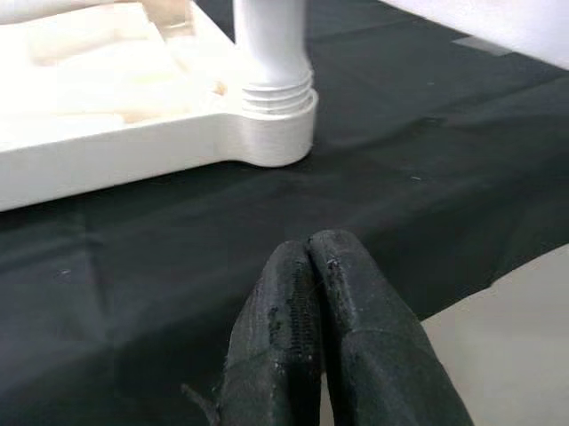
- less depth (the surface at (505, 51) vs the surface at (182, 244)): the surface at (182, 244)
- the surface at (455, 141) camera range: 11.3 inches
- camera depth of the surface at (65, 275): 7.4 inches
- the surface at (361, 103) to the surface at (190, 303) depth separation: 5.9 inches
